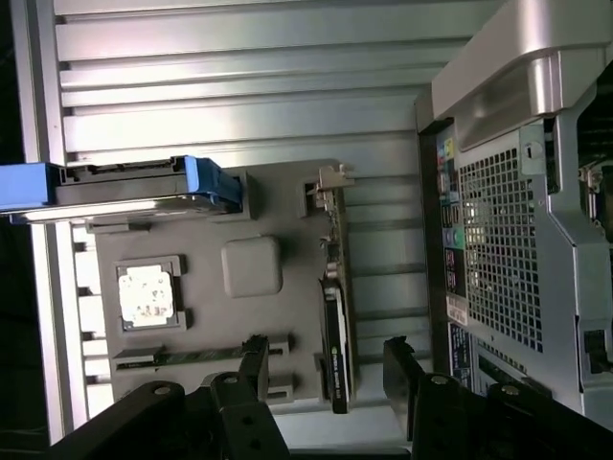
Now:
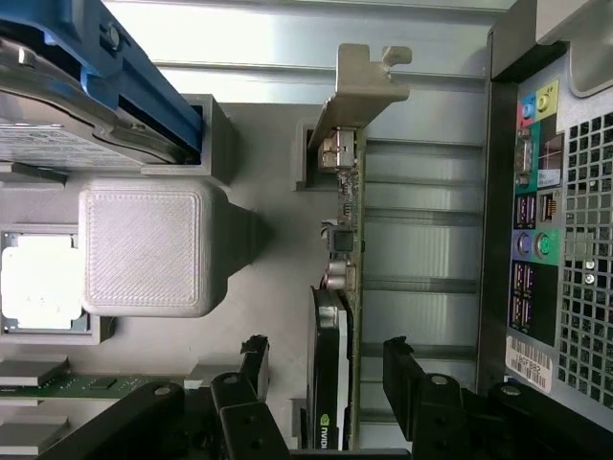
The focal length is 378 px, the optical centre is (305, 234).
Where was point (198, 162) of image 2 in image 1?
[240, 210]
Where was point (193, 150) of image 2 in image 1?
[237, 203]
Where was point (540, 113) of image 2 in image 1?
[447, 156]
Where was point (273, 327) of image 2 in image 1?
[296, 308]
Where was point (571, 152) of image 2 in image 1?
[461, 183]
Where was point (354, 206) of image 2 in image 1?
[337, 230]
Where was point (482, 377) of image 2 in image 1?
[433, 324]
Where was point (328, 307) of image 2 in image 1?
[329, 288]
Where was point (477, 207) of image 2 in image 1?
[419, 215]
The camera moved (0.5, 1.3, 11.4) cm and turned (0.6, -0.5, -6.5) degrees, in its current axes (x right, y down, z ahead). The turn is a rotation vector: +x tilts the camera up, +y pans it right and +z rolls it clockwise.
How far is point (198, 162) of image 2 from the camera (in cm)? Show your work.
In image 1: (240, 210)
Lens distortion: small
Corrected for the turn = (240, 210) rotated by (-0.6, 0.5, 6.5) degrees = (246, 207)
Disparity in x = 246 - 198 = 48 px
Pixels from centre = 246 - 305 = -59 px
Depth = (focal length * move right - pixels from centre * move ahead) / disparity = (378 * 0.5 - (-59) * 11.4) / 48 = (189 - (-672.6)) / 48 = 861.6 / 48 = 17.9 cm
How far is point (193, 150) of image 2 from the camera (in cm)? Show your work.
In image 1: (237, 203)
Lens distortion: small
Corrected for the turn = (237, 203) rotated by (-0.6, 0.5, 6.5) degrees = (244, 200)
Disparity in x = 244 - 193 = 51 px
Pixels from centre = 244 - 305 = -61 px
Depth = (focal length * move right - pixels from centre * move ahead) / disparity = (378 * 0.5 - (-61) * 11.4) / 51 = (189 - (-695.4)) / 51 = 884.4 / 51 = 17.3 cm
